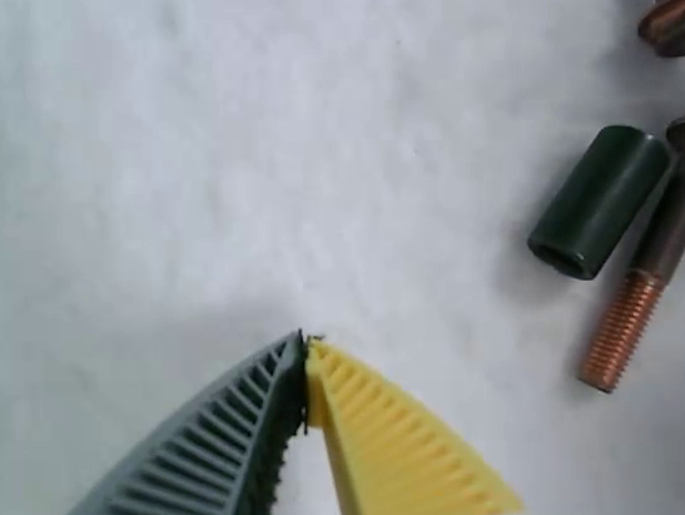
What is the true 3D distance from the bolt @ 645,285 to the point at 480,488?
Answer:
around 2.9 inches
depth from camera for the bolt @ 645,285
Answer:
around 5.2 inches
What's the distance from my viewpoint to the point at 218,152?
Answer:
around 5.9 inches
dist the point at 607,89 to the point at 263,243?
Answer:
around 3.8 inches
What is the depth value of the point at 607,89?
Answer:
around 5.7 inches
